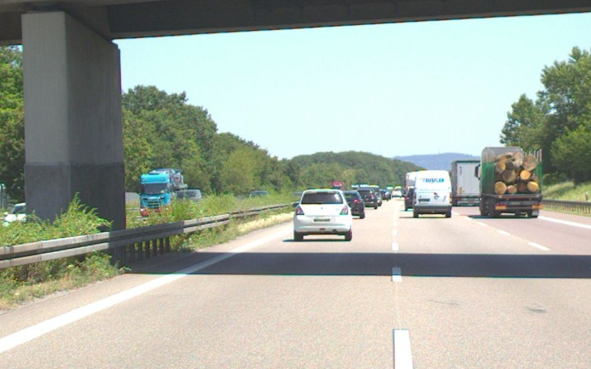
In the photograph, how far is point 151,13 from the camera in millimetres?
47493

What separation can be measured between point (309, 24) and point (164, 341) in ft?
86.1

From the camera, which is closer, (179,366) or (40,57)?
(179,366)

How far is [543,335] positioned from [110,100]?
23.4 m

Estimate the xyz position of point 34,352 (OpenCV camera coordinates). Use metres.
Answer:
(-2.47, 1.57, 19.83)

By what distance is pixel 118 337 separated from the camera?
22.0m

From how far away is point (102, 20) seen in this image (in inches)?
1760

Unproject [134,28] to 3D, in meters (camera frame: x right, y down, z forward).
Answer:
(-3.65, -3.50, 47.55)

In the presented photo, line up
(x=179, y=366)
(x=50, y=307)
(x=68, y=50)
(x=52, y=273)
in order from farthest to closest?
(x=68, y=50), (x=52, y=273), (x=50, y=307), (x=179, y=366)

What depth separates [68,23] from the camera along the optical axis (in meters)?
41.1

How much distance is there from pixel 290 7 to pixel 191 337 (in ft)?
82.2

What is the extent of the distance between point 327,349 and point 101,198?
2287 cm

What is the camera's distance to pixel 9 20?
49184 mm

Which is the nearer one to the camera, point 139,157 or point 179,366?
point 179,366

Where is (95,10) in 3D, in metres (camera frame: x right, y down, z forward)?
(-4.09, -3.53, 43.04)

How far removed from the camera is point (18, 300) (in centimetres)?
2720

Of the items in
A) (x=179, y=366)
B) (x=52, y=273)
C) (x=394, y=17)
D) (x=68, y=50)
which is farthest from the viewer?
(x=394, y=17)

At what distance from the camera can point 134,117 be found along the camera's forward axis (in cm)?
4763

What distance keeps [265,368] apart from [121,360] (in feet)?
5.29

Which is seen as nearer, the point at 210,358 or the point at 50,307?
the point at 210,358

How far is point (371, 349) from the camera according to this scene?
64.7ft

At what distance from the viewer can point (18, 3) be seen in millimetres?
41608

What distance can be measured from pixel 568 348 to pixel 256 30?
27902 millimetres
